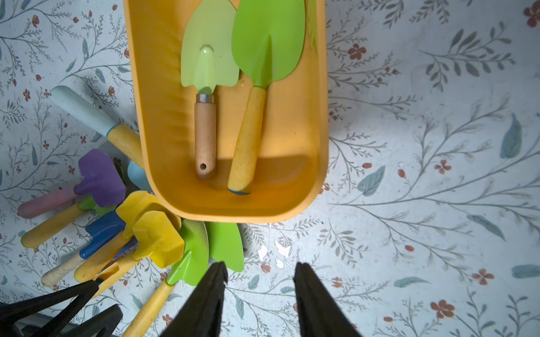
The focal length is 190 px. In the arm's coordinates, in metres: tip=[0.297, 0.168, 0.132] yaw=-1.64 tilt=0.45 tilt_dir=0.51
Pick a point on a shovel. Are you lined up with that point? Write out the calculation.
Shovel: at (269, 29)
Where the gripper would land: (281, 226)
Offset right in the picture ≈ -0.023 m
Offset up in the picture ≈ 0.167 m
Picture right, in the arm's axes = (cos(yaw), sin(yaw)) = (cos(-1.64), sin(-1.64)) = (-0.069, -0.998)
Picture up, in the arm's axes = (-sin(yaw), cos(yaw)) = (0.998, -0.069)
Move = offset right × picture right + offset up × picture up = -0.023 × (-0.069, -0.998) + 0.167 × (0.998, -0.069) = (0.168, 0.011) m
New position = tip + move = (0.297, 0.168) + (0.168, 0.011) = (0.465, 0.179) m
Distance to move = √(0.168² + 0.011²) = 0.168 m
Lined up (within 0.02 m)? 0.168 ≥ 0.02, so no
